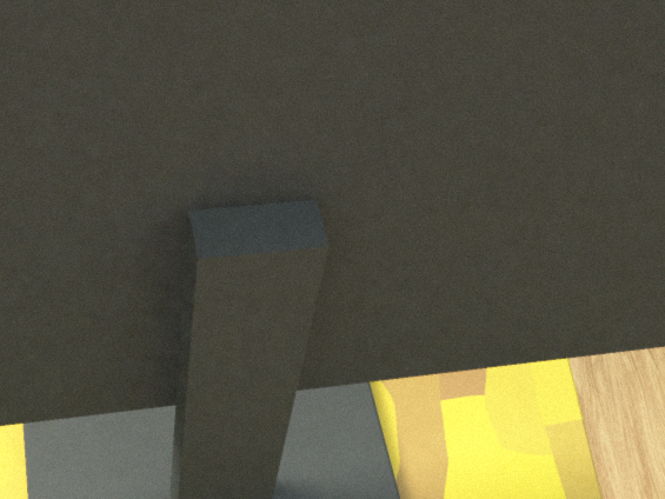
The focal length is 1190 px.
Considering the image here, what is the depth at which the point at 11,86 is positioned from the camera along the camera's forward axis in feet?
1.38

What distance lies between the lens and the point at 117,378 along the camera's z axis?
59.8cm

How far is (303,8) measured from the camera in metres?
0.42

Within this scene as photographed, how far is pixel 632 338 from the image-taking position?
68.2 cm

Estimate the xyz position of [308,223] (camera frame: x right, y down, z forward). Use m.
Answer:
(-0.010, -0.011, 0.502)

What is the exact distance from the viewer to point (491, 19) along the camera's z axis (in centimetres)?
44.5

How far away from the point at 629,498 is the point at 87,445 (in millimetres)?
1017

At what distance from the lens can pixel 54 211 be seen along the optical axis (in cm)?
48.1

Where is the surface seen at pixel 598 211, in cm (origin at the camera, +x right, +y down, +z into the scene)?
(12.6, -1.8, 56.7)

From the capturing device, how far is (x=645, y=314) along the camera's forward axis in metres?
0.66

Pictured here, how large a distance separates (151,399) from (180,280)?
10.7 centimetres

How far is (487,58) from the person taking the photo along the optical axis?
18.20 inches

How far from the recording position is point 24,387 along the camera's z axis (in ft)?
1.92

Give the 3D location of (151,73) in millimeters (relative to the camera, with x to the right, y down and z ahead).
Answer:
(-66, -64, 430)

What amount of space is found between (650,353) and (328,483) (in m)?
1.07
